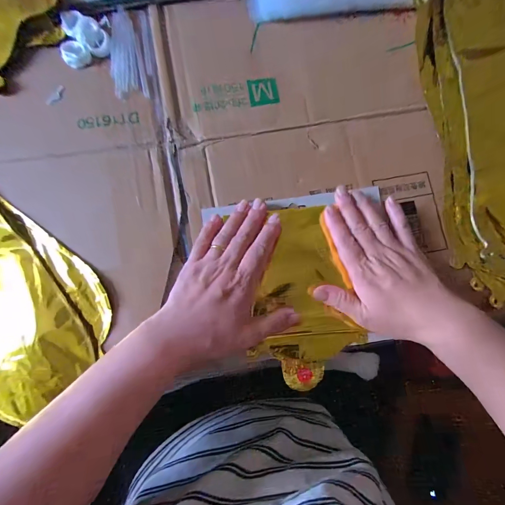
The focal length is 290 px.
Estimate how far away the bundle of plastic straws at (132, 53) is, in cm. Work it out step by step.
Endpoints: (118, 7), (132, 93)
True size ≈ 9.7 cm
Size in the image = √((132 − 118)² + (93 − 7)²) = 87 px
Depth = focal length × true size / size in the image = 290 × 9.7 / 87 = 32.3 cm
